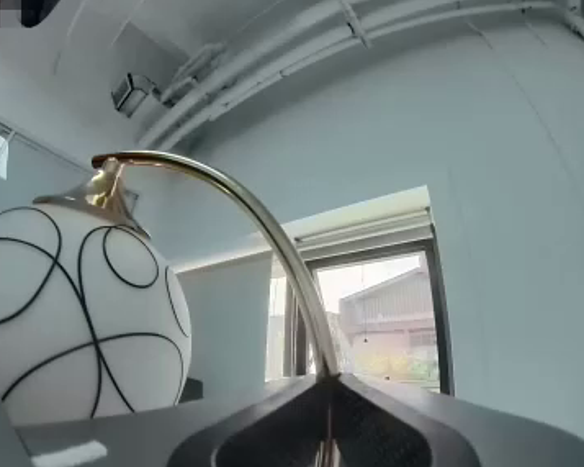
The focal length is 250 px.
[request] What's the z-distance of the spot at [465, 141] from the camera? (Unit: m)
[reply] Estimated at 0.780 m.
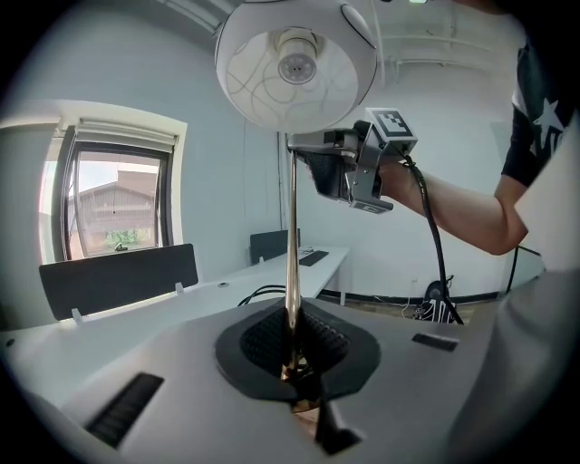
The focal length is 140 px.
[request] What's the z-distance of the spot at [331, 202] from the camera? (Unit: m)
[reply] Estimated at 1.586 m.
